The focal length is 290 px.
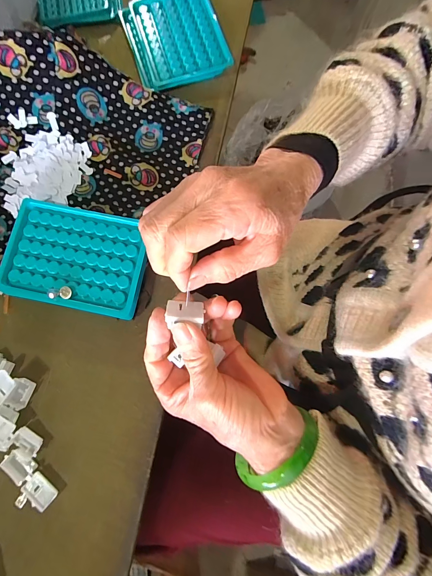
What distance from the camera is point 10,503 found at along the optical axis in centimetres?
22.4

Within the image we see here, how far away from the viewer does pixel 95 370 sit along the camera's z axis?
0.266m

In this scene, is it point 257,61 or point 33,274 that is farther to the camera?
point 257,61

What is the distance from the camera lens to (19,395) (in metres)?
0.247

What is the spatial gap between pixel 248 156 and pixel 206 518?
35.52 inches

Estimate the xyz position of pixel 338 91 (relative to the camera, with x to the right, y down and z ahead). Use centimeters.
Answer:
(9.2, -15.4, 25.8)

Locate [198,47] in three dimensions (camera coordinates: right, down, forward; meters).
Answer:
(-0.027, -0.282, 0.361)

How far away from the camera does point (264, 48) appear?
4.447 ft

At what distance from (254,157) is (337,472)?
92.6 centimetres

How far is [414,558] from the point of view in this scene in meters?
0.222

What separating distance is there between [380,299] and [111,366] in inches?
9.08

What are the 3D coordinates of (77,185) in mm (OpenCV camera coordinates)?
(-154, -111, 303)

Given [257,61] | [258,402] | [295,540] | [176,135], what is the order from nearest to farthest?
1. [258,402]
2. [295,540]
3. [176,135]
4. [257,61]

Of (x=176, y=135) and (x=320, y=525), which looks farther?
(x=176, y=135)

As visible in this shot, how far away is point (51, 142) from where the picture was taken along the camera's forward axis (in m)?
0.304

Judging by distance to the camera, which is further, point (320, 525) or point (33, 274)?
point (33, 274)

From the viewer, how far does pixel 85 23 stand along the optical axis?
36.3 centimetres

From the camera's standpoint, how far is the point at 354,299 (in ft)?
0.776

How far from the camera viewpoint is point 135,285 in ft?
0.883

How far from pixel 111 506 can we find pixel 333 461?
19.0 centimetres

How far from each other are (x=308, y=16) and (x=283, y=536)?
189.5 centimetres

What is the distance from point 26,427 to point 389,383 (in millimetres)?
297

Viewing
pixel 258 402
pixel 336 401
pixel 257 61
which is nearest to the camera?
pixel 258 402
